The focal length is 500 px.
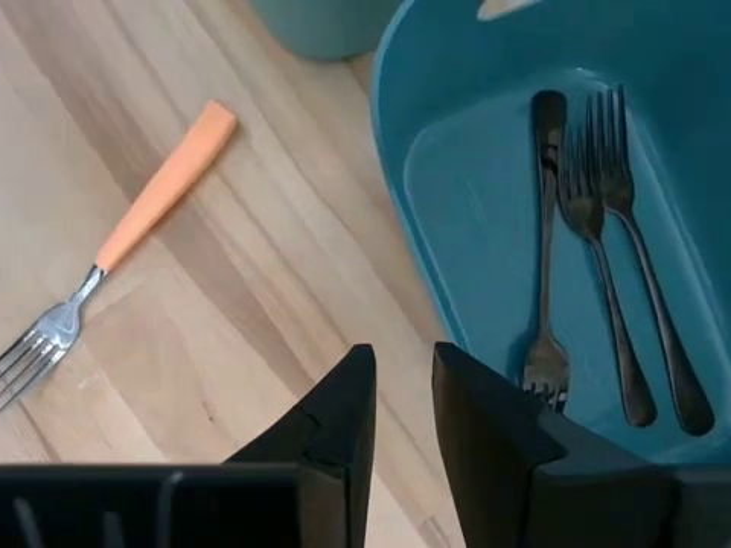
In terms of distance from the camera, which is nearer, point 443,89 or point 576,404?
point 443,89

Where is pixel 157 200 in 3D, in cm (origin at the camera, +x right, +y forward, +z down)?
(-11.2, 26.5, -4.0)

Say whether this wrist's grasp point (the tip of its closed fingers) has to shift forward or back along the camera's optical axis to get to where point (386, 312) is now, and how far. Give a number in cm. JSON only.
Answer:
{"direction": "forward", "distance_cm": 17.1}

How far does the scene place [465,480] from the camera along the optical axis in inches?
3.51

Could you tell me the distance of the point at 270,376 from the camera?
276mm

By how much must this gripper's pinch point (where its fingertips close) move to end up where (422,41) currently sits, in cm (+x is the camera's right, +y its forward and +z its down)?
(1.2, 8.2, -10.9)

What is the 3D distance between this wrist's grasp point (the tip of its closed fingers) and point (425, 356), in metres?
0.176

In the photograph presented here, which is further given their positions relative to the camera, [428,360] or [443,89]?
[428,360]

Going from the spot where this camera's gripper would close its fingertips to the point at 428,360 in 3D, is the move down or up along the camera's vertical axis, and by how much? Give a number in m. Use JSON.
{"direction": "down", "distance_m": 0.030}

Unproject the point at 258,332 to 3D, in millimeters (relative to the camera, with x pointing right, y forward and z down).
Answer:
(-60, 276, 33)

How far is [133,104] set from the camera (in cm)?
27.5

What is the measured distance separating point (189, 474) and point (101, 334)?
0.891 ft

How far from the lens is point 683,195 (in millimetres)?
280

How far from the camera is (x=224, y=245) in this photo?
27.6 cm

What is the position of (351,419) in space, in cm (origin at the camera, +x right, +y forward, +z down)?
(-0.2, 7.2, 2.1)

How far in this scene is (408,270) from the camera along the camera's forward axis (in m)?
0.281

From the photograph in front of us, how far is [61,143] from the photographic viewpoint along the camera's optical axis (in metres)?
0.272

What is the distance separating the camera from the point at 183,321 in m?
0.274

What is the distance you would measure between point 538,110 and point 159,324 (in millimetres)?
245

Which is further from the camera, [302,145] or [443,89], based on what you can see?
[302,145]

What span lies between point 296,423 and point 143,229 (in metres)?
0.231

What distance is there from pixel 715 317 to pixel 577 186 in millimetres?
110

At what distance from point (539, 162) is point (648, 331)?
0.116 meters

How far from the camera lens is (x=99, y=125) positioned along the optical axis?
27.3cm

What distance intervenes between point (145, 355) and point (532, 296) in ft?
0.719
